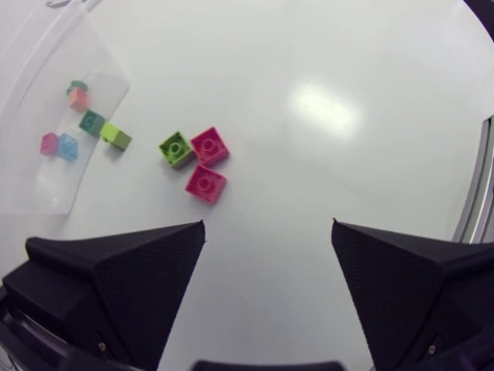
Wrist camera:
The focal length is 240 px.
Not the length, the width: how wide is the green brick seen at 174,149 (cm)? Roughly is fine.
3

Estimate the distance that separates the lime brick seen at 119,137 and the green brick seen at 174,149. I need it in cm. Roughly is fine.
8

